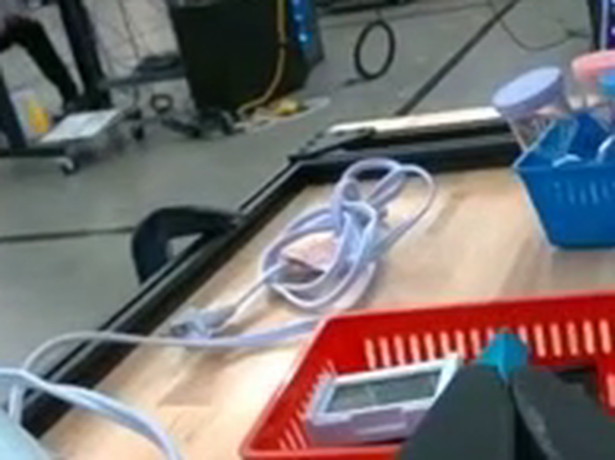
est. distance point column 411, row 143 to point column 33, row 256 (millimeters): 2877
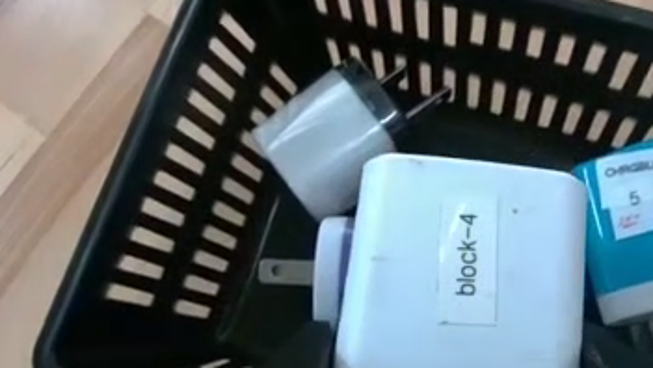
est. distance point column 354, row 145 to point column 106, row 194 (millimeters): 56
